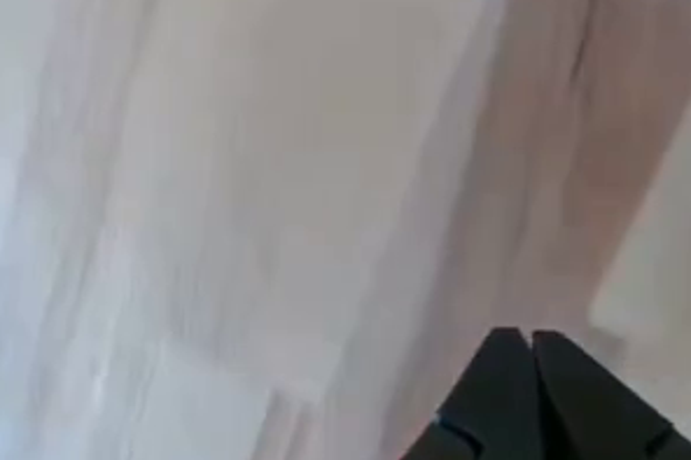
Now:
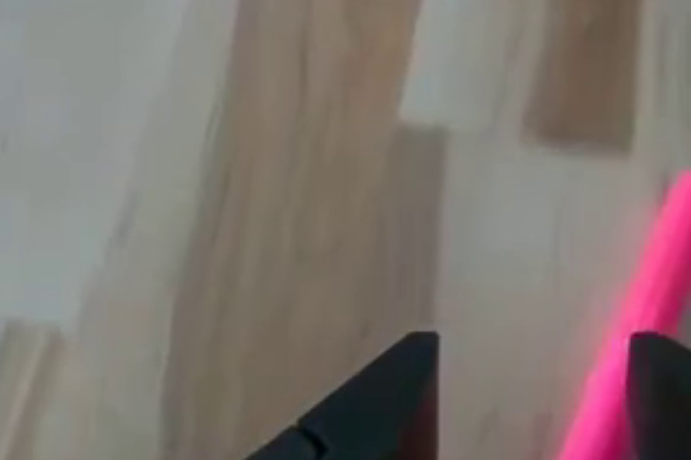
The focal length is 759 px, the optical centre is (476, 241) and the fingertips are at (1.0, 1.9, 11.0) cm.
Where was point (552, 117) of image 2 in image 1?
out of view
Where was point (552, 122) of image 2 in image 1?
out of view
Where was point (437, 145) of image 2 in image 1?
[615, 350]
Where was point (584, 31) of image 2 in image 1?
out of view
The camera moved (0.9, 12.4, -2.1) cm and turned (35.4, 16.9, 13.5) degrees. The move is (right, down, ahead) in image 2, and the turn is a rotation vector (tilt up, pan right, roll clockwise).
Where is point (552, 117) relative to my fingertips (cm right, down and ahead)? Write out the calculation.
Match in image 1: out of view, so can't triangulate
Depth by eye ≈ 14.2 cm
Right of the camera = (x - centre x) × depth / focal length = (552 - 476) × 14.2 / 759 = 1.4 cm
Down from the camera = (y - centre y) × depth / focal length = (117 - 241) × 14.2 / 759 = -2.3 cm
From the fingertips = (right, down, depth) - fingertips = (1.4, -2.3, 14.2) - (1.0, 1.9, 11.0) = (0.4, -4.2, 3.2) cm
Would the fingertips close on that exact spot? no
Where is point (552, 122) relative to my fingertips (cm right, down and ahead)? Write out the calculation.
Match in image 1: out of view, so can't triangulate
Depth by eye ≈ 14.2 cm
Right of the camera = (x - centre x) × depth / focal length = (552 - 476) × 14.2 / 759 = 1.4 cm
Down from the camera = (y - centre y) × depth / focal length = (122 - 241) × 14.2 / 759 = -2.2 cm
From the fingertips = (right, down, depth) - fingertips = (1.4, -2.2, 14.2) - (1.0, 1.9, 11.0) = (0.4, -4.1, 3.2) cm
Would the fingertips close on that exact spot? no
